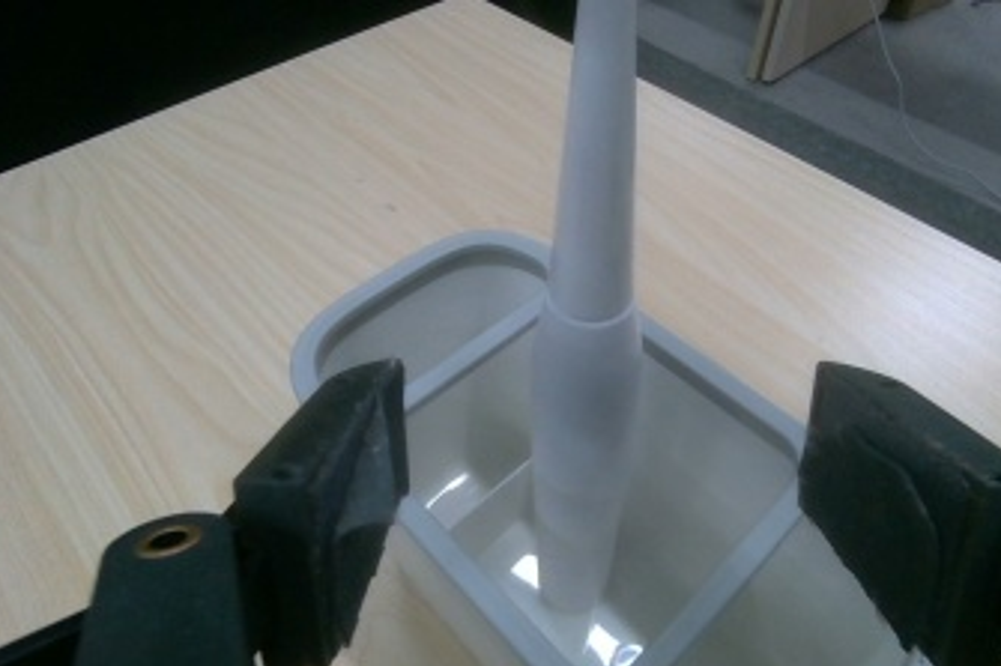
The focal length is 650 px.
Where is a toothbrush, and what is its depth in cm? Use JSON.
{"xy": [587, 350], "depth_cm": 11.9}
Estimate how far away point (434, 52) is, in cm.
45.0
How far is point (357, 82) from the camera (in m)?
0.428
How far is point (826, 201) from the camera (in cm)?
35.8
